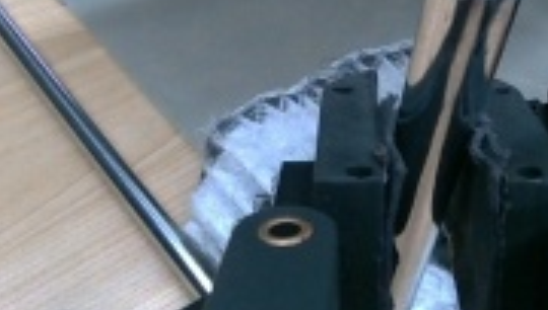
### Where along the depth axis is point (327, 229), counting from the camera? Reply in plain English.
It's 0.074 m away.

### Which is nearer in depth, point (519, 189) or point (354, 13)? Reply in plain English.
Pretty sure it's point (519, 189).

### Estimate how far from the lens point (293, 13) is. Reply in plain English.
Point (293, 13) sits about 0.309 m away.

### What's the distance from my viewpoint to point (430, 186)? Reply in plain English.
About 0.091 m from the camera.

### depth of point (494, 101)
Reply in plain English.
Roughly 0.093 m from the viewpoint.

